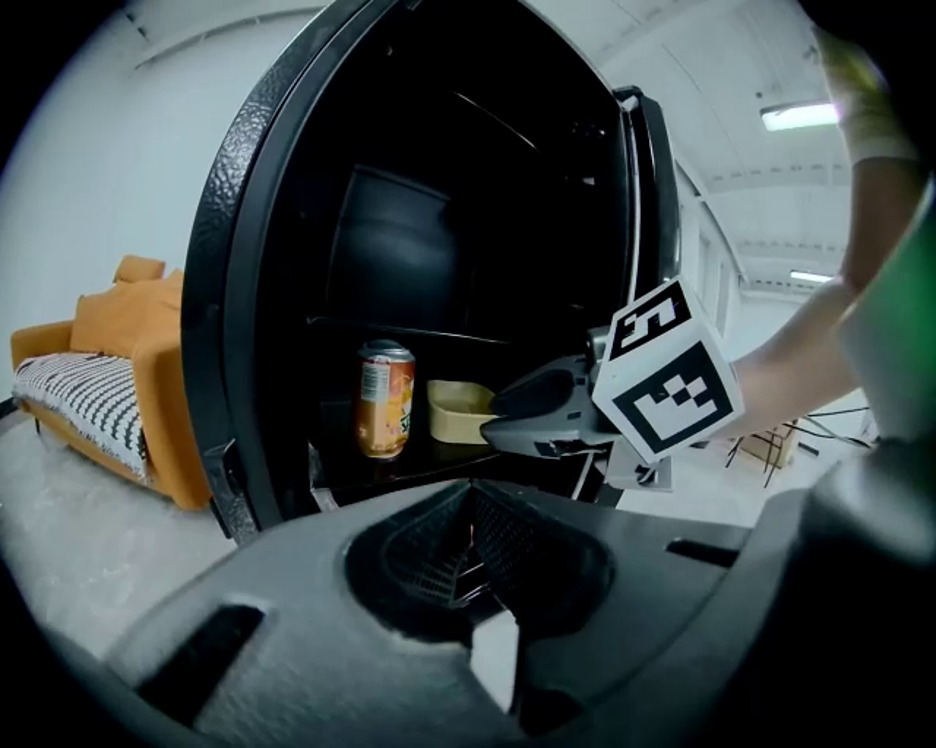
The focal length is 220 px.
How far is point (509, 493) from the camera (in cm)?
9.1
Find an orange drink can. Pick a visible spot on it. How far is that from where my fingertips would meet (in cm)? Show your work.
Where the fingertips would meet: pixel (482, 474), depth ≈ 11.0 cm
Orange drink can: pixel (385, 401), depth ≈ 20.5 cm
Forward = object depth − fingertip depth = 20.5 − 11.0 = 9.5 cm
Right of the fingertips ≈ -8.7 cm
Down from the fingertips ≈ -2.6 cm
Distance = √(forward² + right² + down²) = √(9.5² + (-8.7)² + (-2.6)²) = 13.1 cm
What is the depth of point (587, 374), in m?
0.169
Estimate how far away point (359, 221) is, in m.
0.307
